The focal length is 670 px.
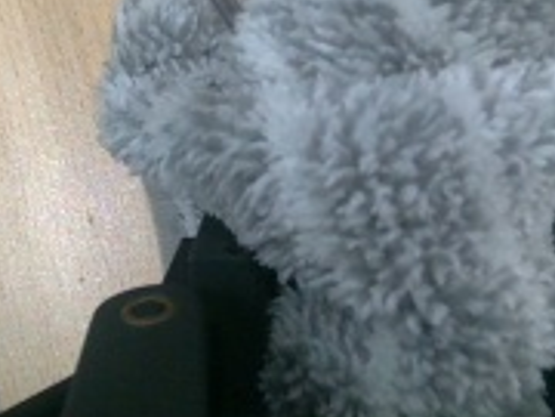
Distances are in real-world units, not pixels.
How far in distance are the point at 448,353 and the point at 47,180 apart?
94 mm

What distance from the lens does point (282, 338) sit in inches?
3.03

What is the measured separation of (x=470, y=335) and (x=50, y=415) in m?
0.042

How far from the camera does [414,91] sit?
2.72 inches

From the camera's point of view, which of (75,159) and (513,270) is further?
(75,159)

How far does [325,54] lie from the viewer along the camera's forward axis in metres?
0.072

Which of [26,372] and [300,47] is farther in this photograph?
[26,372]

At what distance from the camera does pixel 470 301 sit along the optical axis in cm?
6.9

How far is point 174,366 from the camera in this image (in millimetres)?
64

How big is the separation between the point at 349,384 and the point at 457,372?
0.038 ft

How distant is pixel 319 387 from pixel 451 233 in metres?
0.023

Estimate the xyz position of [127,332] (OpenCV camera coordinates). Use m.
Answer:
(-0.015, 0.012, 0.070)

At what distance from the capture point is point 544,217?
7.3 centimetres

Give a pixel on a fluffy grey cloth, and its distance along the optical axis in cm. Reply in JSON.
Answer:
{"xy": [420, 100], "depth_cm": 6.9}

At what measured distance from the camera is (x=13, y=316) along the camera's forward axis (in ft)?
0.440

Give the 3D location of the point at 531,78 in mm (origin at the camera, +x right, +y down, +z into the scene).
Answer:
(27, -14, 68)

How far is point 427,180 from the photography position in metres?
0.068
